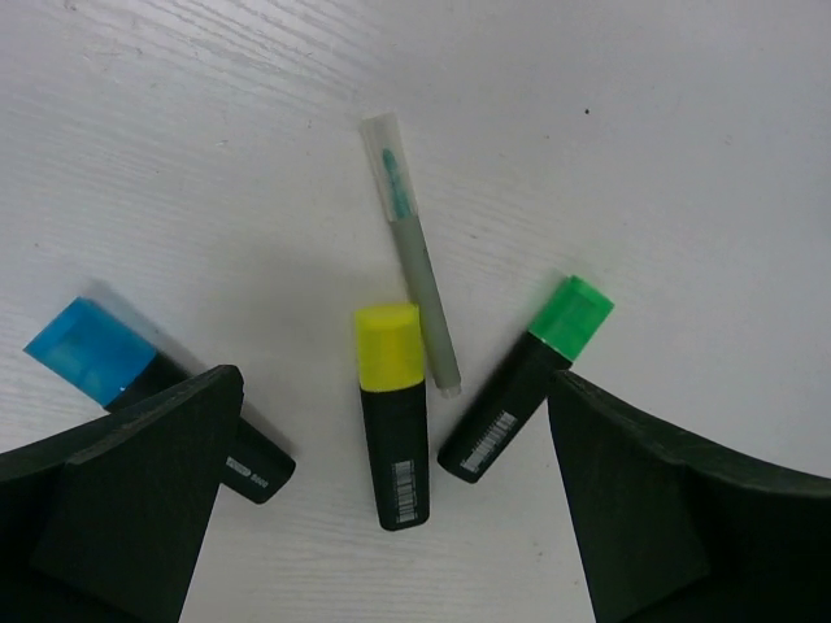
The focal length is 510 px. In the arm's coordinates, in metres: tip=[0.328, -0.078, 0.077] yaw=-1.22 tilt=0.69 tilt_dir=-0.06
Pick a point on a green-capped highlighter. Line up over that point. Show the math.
Green-capped highlighter: at (575, 312)
Where the gripper would land: (354, 328)
Gap right in the picture: about 0.095 m
Gap up in the picture: about 0.001 m
Picture right, in the arm's axes = (cos(yaw), sin(yaw)) = (cos(-1.22), sin(-1.22)) = (0.344, -0.939)
Picture up, in the arm's axes = (-sin(yaw), cos(yaw)) = (0.939, 0.344)
Move = gap right * picture right + gap up * picture up = 0.095 * (0.344, -0.939) + 0.001 * (0.939, 0.344) = (0.034, -0.089) m
Goal = tip + move = (0.328, -0.078) + (0.034, -0.089) = (0.362, -0.167) m
Distance to move = sqrt(0.034^2 + (-0.089)^2) = 0.095 m
Lined up before the move (within 0.02 m)? 0.095 >= 0.02, so no
